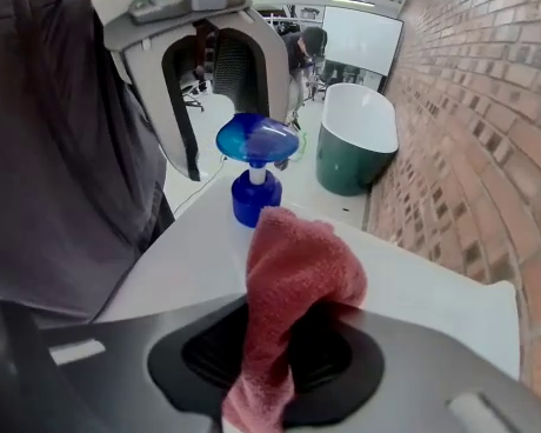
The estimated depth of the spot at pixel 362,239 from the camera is 21.7 cm.
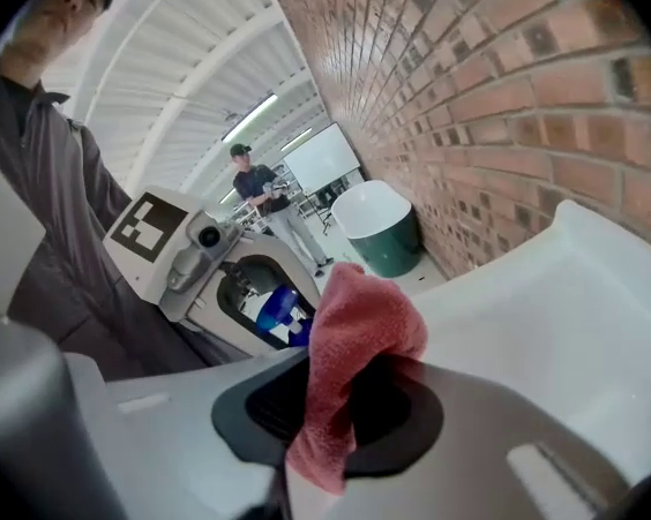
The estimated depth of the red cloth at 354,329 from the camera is 7.9 cm.
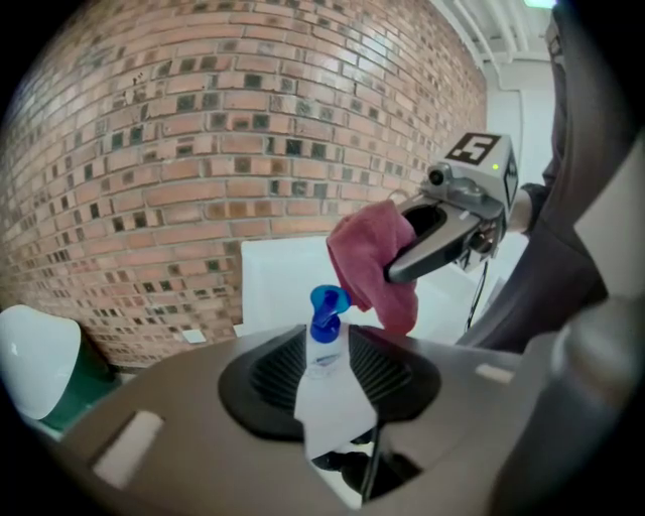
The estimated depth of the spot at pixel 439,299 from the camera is 38.3 cm.
